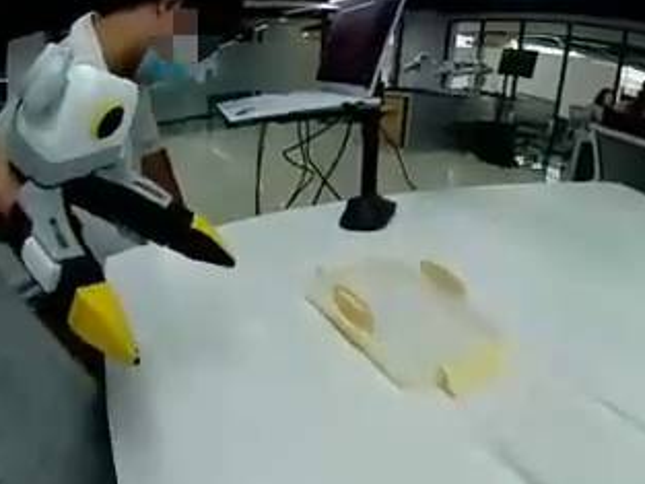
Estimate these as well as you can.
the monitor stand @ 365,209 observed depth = 0.56 meters
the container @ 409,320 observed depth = 0.36 meters
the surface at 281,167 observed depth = 3.57 meters
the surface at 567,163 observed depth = 4.09 meters
